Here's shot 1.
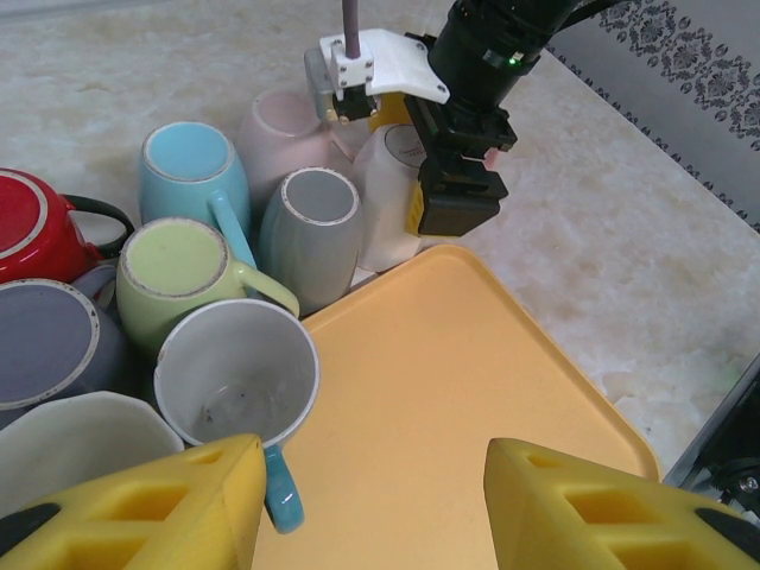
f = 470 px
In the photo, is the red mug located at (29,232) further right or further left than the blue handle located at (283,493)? left
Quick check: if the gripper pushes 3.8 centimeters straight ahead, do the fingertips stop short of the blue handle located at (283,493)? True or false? true
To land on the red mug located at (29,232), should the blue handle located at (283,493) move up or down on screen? up
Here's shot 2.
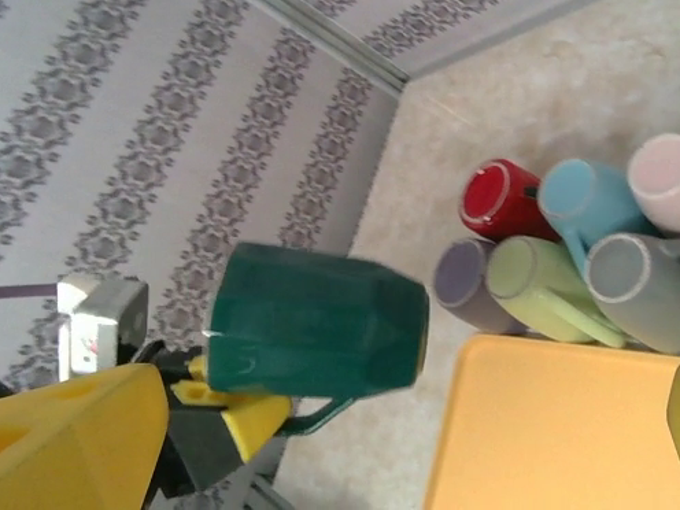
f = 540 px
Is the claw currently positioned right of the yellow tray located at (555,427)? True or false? false
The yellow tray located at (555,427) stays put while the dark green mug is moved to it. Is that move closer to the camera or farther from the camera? farther
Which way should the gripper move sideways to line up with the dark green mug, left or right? left
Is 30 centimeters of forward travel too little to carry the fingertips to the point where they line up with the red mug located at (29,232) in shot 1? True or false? false
